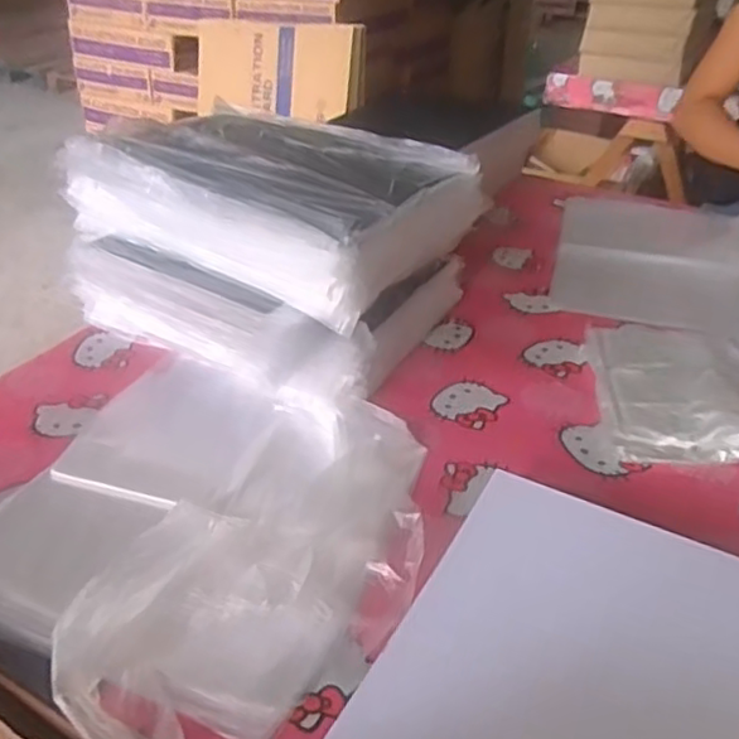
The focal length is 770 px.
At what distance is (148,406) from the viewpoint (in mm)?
840

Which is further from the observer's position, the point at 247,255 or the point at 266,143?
the point at 266,143

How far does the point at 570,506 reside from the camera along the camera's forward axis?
2.116 feet

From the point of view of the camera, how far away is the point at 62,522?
68.2 centimetres

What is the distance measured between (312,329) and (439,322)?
0.894ft

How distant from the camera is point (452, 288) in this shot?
102.7 cm

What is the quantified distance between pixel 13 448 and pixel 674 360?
2.440 feet

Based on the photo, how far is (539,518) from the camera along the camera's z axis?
0.623 m

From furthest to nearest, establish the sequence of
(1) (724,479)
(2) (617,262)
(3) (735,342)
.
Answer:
(2) (617,262) → (3) (735,342) → (1) (724,479)

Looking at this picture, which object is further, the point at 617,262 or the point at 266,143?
the point at 617,262

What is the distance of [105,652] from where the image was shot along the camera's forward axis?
538mm

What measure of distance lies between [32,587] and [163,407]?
10.01 inches

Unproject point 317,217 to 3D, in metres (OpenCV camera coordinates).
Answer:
(-0.052, -0.149, 0.757)

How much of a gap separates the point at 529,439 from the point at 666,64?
70.31 inches

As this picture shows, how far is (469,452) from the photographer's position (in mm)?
800

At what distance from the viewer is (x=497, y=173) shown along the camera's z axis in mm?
1437

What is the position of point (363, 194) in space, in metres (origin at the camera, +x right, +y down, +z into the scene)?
(-0.006, -0.187, 0.829)

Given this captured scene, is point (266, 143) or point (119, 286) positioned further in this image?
point (266, 143)

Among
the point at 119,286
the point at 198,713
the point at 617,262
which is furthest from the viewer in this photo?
the point at 617,262

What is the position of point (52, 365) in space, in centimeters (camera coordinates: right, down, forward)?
(-38.4, -0.5, 92.5)

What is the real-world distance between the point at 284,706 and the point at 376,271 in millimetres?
420

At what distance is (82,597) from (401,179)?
550 millimetres

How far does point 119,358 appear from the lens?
947 mm
